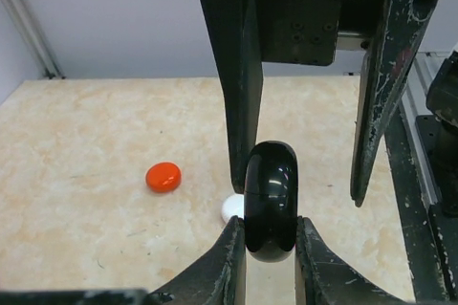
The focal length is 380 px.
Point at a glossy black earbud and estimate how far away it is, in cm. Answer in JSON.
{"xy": [271, 181], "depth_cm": 13.7}
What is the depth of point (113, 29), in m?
0.75
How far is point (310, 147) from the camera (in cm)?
56.7
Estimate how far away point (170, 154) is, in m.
0.58
